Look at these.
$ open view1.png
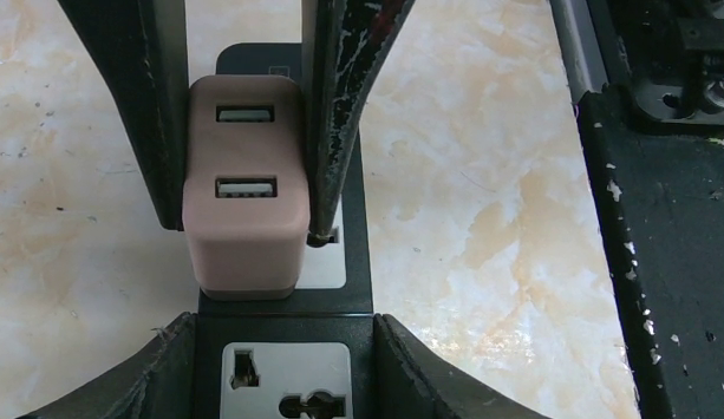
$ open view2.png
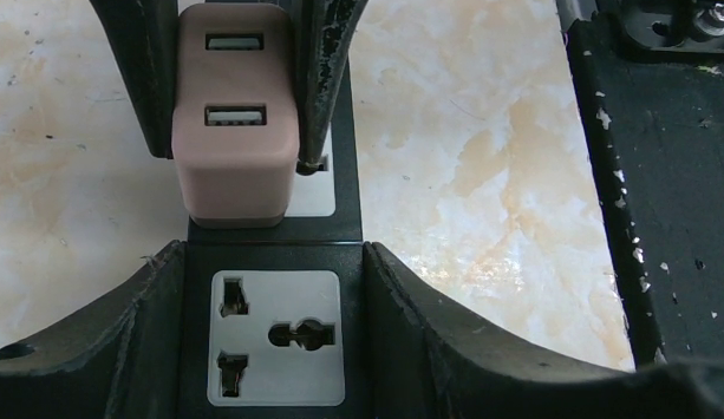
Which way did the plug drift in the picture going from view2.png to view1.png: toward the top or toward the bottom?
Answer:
Toward the bottom.
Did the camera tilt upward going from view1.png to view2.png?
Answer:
No.
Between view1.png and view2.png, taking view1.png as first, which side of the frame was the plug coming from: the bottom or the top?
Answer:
The bottom.
